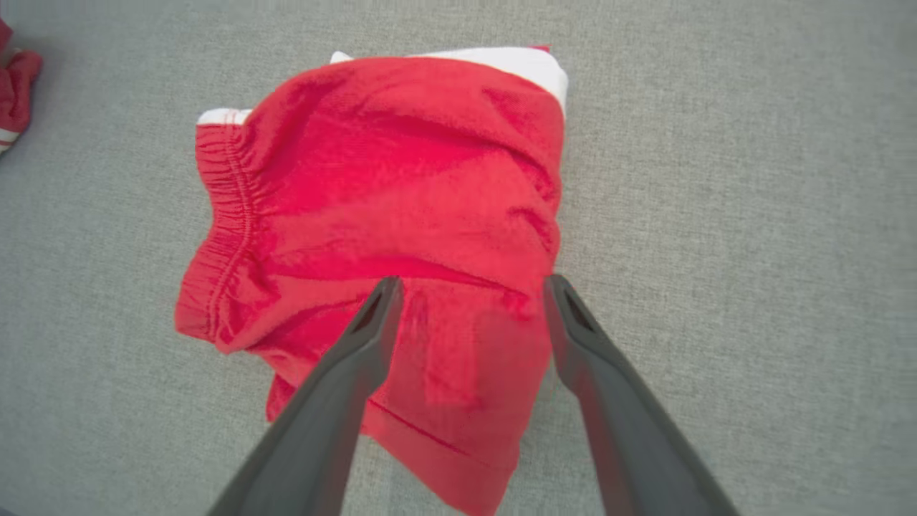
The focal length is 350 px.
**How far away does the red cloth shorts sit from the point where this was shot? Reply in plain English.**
The depth is 13.8 centimetres.

